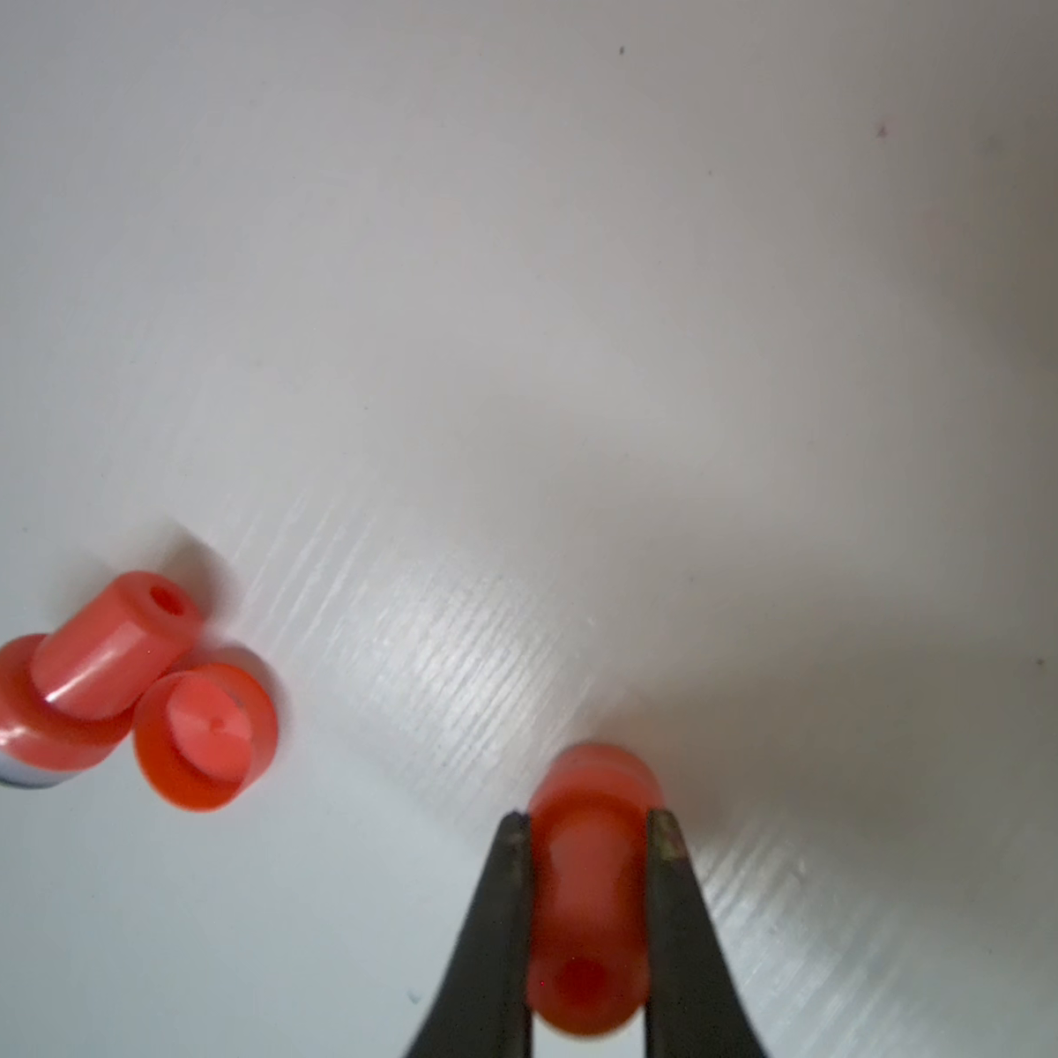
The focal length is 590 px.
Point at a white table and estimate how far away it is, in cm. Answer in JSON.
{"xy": [736, 319], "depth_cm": 9.9}
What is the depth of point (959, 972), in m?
0.105
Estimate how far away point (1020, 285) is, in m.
0.095
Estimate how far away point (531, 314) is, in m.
0.102
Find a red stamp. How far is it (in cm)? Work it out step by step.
Location: (80, 682)
Opposite edges: (46, 635), (122, 741)
Size in pixels = sqrt((122 - 46)**2 + (741 - 635)**2) = 130 px
Actual size ~ 2.1 cm
Distance = focal length * actual size / size in pixels = 590 * 2.1 / 130 = 9.5 cm
